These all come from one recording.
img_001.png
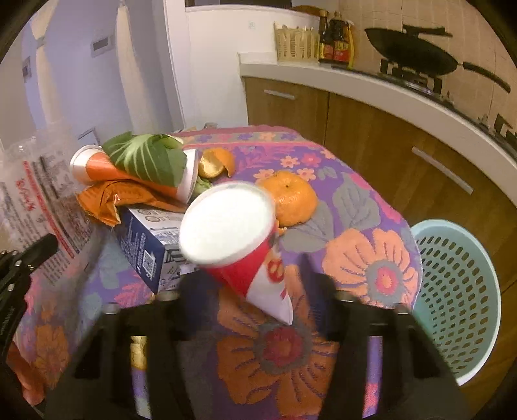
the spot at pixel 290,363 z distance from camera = 10.0 centimeters
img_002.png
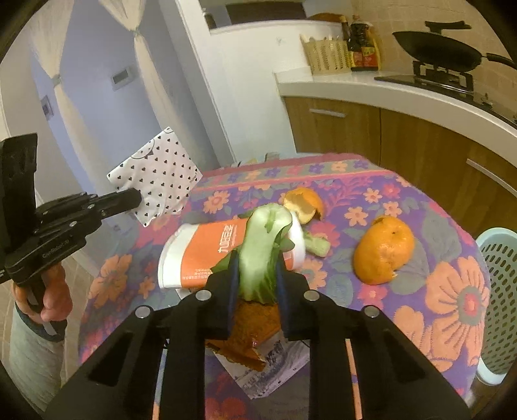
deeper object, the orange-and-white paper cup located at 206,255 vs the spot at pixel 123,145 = the spot at pixel 123,145
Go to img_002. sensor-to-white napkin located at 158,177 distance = 16.7 centimeters
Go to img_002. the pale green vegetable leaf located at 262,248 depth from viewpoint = 11.1 centimeters
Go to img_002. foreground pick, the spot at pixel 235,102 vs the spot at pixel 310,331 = the spot at pixel 310,331
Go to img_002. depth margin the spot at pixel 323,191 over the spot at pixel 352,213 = 4.5 centimeters
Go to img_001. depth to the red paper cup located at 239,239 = 8.8 centimeters
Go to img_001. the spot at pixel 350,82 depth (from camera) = 30.8 centimeters
